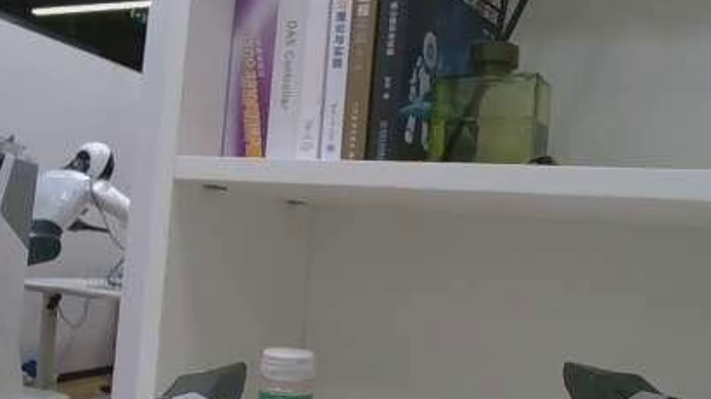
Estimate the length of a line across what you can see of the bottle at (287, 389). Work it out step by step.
Physical size ≈ 3.8 cm
Edges: (260, 388), (312, 391)
Apparent size = √((312 − 260)² + (391 − 388)²) = 52 px
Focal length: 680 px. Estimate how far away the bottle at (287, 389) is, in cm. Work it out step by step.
Distance = focal length × physical size / apparent size = 680 × 3.8 / 52 = 49.7 cm
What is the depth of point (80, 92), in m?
4.38
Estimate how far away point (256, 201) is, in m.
0.63
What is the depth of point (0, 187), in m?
2.52
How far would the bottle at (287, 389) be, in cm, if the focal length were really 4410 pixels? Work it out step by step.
Distance = focal length × physical size / apparent size = 4410 × 3.8 / 52 = 322.3 cm
